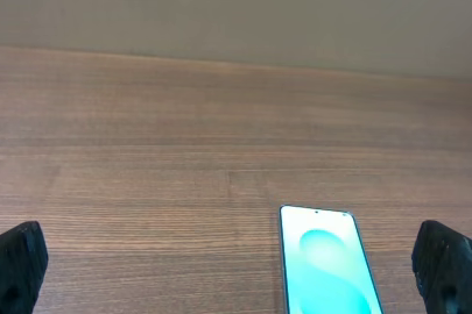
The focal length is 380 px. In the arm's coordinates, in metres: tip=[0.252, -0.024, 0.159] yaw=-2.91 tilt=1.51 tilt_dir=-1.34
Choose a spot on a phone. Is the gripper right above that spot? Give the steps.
Phone: at (329, 282)
Spot straight below the gripper: below the image
Offset right in the image ≈ 0.098 m
Offset up in the image ≈ 0.118 m
Image right, in the arm's axes = (cos(yaw), sin(yaw)) = (cos(-2.91), sin(-2.91)) = (-0.973, -0.230)
Image up, in the arm's axes = (-sin(yaw), cos(yaw)) = (0.230, -0.973)
Move = offset right × image right + offset up × image up = 0.098 × (-0.973, -0.230) + 0.118 × (0.230, -0.973) = (-0.068, -0.137) m
Target = tip + move = (0.252, -0.024) + (-0.068, -0.137) = (0.184, -0.161) m
Distance to move = √((-0.068)² + (-0.137)²) = 0.153 m
Lined up (within 0.02 m)? 0.153 ≥ 0.02, so no
